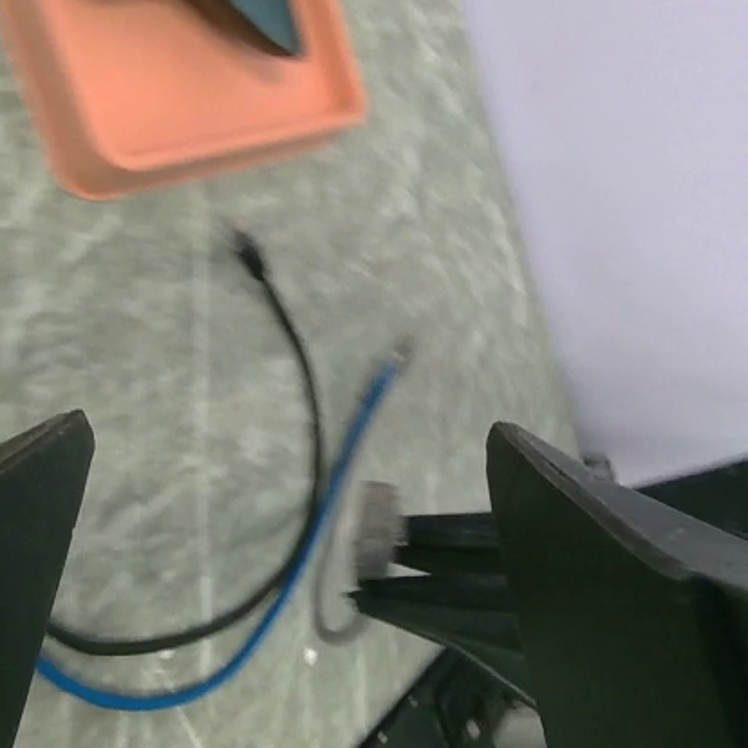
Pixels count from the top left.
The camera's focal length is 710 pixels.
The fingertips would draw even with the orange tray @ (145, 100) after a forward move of 27.0 cm.
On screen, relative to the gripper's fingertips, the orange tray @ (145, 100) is higher.
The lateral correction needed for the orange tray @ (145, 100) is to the left.
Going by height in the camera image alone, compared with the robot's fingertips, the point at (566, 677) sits lower.
